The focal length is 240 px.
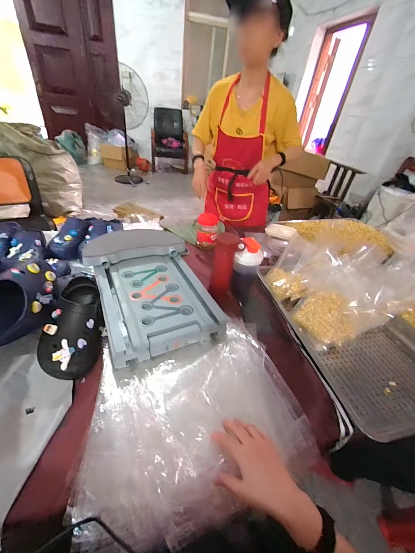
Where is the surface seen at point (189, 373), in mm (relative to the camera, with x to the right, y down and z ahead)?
(-41, 223, 548)

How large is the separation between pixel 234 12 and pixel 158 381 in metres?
1.33

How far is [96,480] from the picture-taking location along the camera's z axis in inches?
15.62

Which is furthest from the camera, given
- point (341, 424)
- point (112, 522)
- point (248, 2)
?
point (248, 2)

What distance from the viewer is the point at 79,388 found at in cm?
53.0

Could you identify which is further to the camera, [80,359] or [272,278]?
[272,278]

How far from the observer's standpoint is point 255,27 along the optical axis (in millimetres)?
939

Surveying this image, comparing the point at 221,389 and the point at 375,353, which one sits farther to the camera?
the point at 375,353

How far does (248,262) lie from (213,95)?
3.025 ft

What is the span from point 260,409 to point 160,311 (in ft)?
1.11

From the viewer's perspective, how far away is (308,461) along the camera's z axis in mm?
471

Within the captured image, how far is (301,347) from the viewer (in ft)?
2.23

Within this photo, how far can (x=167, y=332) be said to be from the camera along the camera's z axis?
60.4 cm

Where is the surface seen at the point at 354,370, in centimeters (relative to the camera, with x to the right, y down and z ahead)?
(40.4, 26.1, 66.5)

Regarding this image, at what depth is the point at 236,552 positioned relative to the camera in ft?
1.23

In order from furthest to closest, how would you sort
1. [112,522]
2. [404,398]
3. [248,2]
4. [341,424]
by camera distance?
[248,2]
[404,398]
[341,424]
[112,522]

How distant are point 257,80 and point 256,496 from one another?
1360mm

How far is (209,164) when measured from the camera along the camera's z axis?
138.0cm

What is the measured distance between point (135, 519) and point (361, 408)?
0.52 m

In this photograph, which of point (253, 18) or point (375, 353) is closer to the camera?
point (375, 353)

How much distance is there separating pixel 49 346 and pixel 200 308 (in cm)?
36.5

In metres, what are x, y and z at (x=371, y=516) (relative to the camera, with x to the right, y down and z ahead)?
(0.658, 0.965, 0.962)

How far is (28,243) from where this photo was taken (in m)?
0.87
